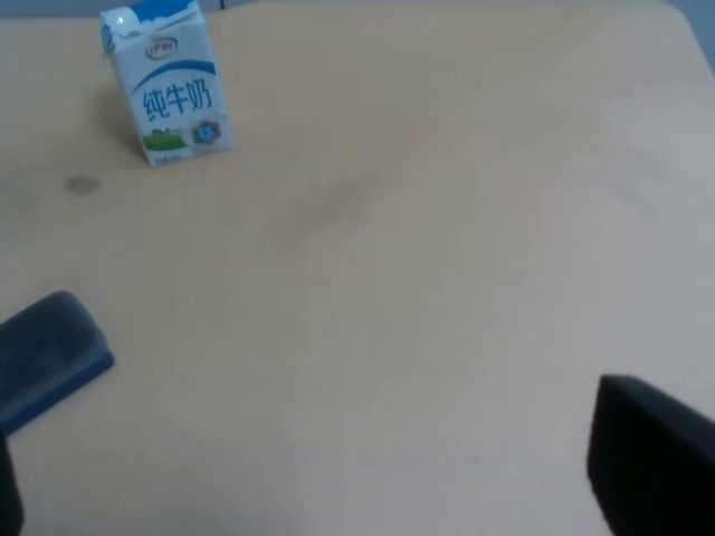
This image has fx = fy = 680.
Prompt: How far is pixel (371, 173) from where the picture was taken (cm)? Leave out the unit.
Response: 51.1

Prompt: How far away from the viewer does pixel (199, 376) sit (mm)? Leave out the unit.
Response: 412

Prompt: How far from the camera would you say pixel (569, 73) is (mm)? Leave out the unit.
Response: 578

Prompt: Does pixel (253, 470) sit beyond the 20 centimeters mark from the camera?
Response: yes

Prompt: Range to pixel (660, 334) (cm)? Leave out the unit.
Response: 42.9

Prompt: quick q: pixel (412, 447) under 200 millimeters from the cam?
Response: no

